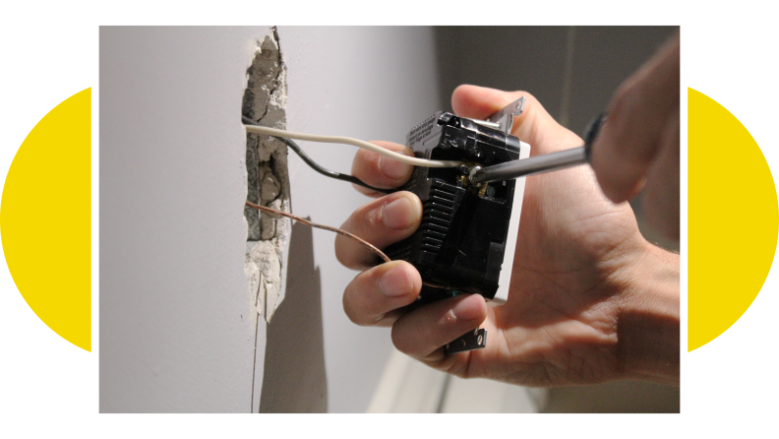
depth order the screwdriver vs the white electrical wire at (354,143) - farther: the white electrical wire
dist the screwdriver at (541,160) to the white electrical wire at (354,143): 80 mm
